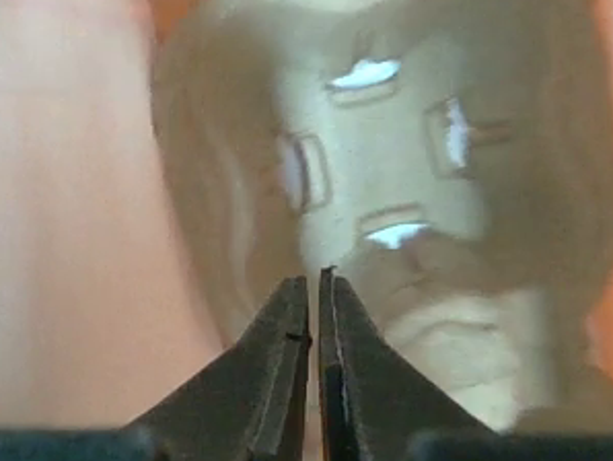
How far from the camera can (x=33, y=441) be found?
3.5cm

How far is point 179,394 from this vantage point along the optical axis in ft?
0.30

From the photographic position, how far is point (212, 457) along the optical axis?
0.07m

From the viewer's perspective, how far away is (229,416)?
0.277ft

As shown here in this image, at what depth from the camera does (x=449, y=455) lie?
34mm

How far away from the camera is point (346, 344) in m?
0.11

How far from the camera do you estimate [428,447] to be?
3.4 centimetres

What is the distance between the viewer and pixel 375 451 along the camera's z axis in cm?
7.2
